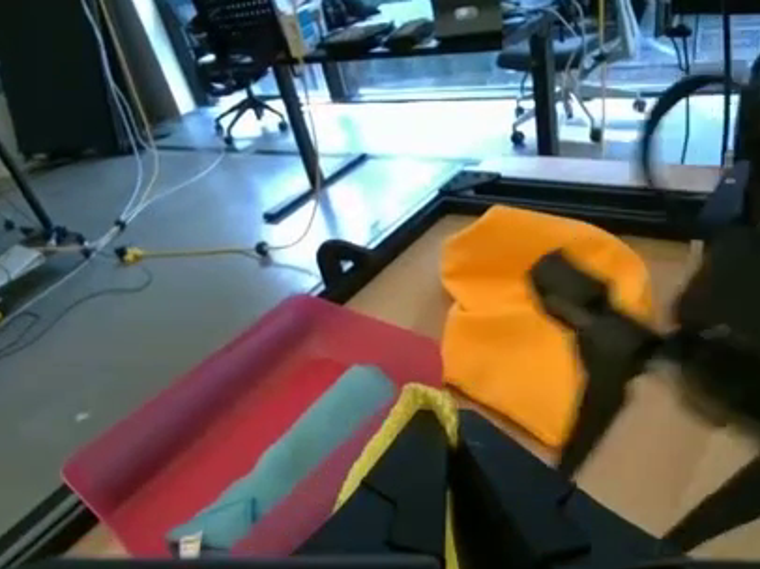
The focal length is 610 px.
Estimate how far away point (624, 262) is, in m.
0.545
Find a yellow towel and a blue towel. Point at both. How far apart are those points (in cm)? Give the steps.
Yellow towel: at (513, 367), depth ≈ 50.5 cm
Blue towel: at (358, 393), depth ≈ 47.6 cm
Difference in the image plane ≈ 12.9 cm
Depth difference = 50.5 − 47.6 = 2.9 cm
Total distance = √(difference in the image plane² + depth difference²) = √(12.9² + 2.9²) = 13.2 cm
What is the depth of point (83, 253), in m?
3.222
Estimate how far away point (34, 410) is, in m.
2.193
